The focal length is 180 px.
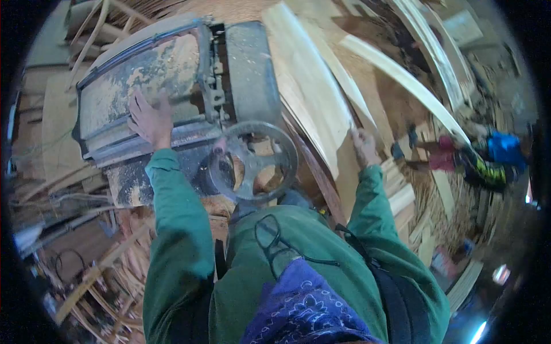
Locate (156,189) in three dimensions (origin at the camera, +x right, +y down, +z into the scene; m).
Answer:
(-0.254, 0.052, 0.322)

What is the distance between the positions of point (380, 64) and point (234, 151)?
105.1cm

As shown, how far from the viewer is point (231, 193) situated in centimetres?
44.5

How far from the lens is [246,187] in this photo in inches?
18.09

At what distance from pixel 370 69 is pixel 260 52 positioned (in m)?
1.300

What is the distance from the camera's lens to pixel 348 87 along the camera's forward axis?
1.208 metres

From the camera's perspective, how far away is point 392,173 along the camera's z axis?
1.096 m

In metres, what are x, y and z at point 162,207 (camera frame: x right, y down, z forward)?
(-0.230, 0.088, 0.308)

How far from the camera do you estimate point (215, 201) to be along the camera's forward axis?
121.5 cm

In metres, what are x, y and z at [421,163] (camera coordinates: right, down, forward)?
(1.619, -0.019, 1.409)

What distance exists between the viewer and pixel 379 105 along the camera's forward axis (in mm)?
1299

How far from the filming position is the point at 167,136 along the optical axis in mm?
347

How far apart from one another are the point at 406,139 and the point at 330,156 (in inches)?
58.04

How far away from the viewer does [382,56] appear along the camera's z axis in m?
0.823

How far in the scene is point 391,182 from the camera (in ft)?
3.581
